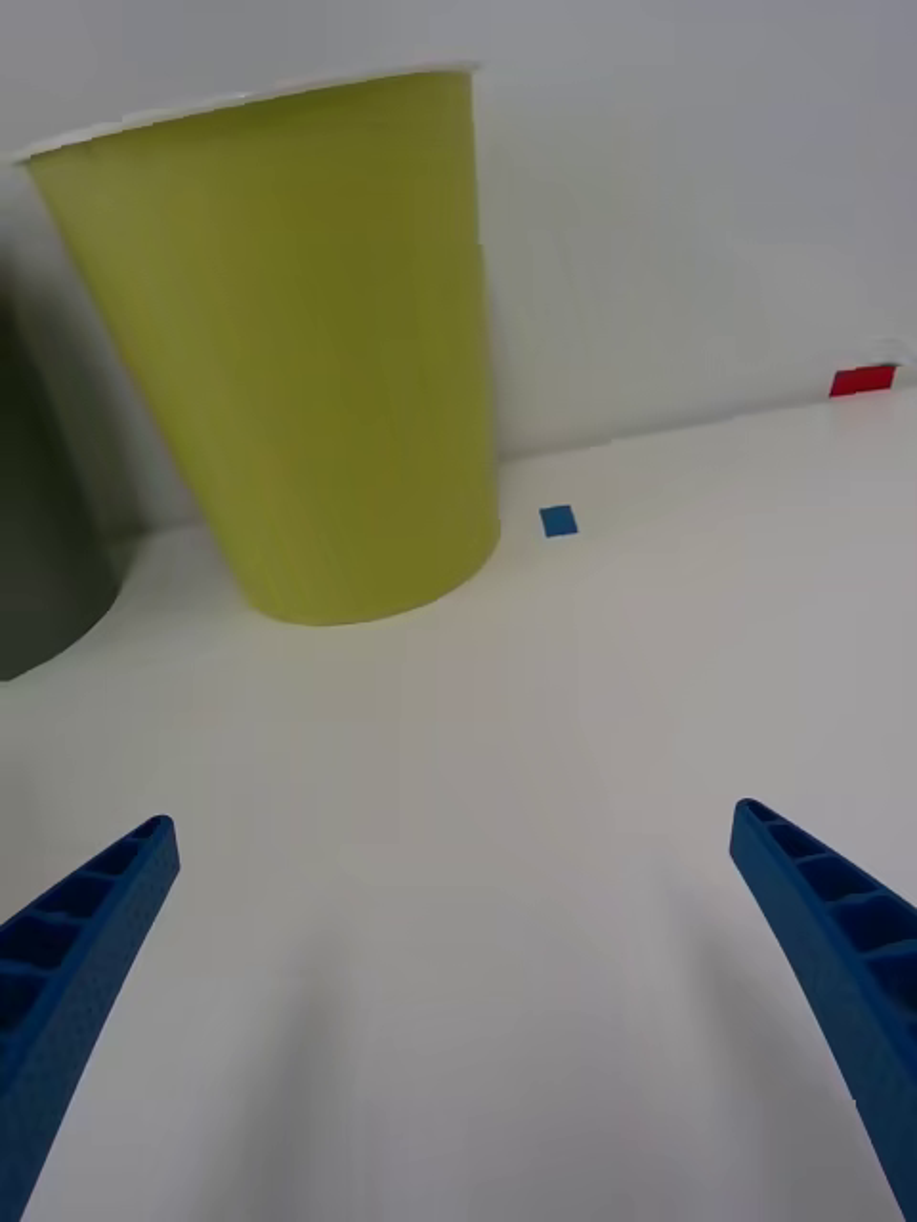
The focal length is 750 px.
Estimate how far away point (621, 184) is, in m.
0.446
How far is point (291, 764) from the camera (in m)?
0.311
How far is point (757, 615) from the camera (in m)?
0.340
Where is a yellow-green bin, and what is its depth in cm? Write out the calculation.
Location: (310, 319)
Opposite edges: (244, 101), (325, 624)
Span in pixels = √((325 − 244)² + (624 − 101)²) = 529 px
Physical span ≈ 22.8 cm
Distance from the camera = focal length × physical span ÷ span in pixels = 750 × 22.8 ÷ 529 = 32.3 cm
